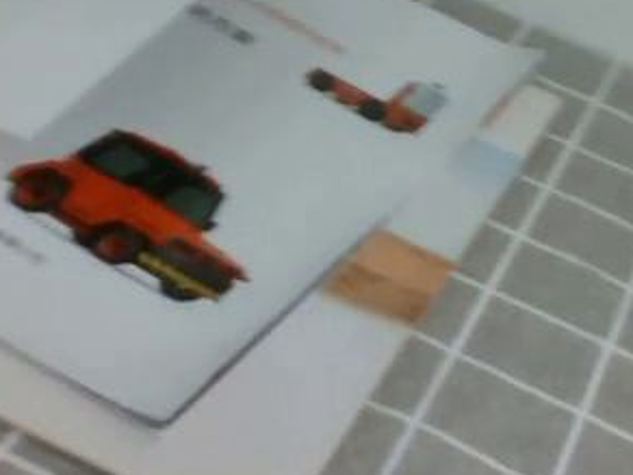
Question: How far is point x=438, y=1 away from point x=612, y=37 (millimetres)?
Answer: Roughly 87 mm.

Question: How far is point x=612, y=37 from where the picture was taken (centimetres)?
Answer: Roughly 62.9 cm.

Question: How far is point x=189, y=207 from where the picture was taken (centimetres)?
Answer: Roughly 46.5 cm.

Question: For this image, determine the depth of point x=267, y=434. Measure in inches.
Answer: Roughly 15.6 in.

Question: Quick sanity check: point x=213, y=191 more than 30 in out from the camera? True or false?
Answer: False.

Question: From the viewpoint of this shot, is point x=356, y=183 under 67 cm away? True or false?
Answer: True.

